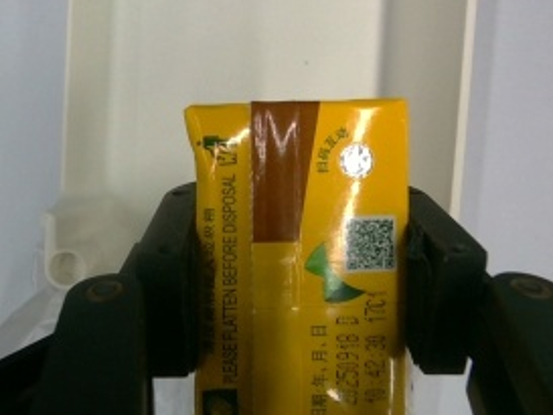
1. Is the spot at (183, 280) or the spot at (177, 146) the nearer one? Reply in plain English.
Looking at the spot at (183, 280) and the spot at (177, 146), the camera sits closer to the spot at (183, 280).
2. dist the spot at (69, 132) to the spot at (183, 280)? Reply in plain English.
The direct distance between the spot at (69, 132) and the spot at (183, 280) works out to 211 mm.
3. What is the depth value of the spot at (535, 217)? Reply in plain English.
The spot at (535, 217) appears at a camera distance of 293 mm.
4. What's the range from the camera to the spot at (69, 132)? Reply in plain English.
Judging by eye, the spot at (69, 132) is 248 mm from the camera.
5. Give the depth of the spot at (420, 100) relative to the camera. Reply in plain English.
The spot at (420, 100) is at a depth of 238 mm.
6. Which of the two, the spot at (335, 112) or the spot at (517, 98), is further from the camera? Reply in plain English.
Of the pair the spot at (335, 112) and the spot at (517, 98), the one farther out is the spot at (517, 98).
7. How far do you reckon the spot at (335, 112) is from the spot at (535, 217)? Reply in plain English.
The estimated distance from the spot at (535, 217) to the spot at (335, 112) is 267 mm.
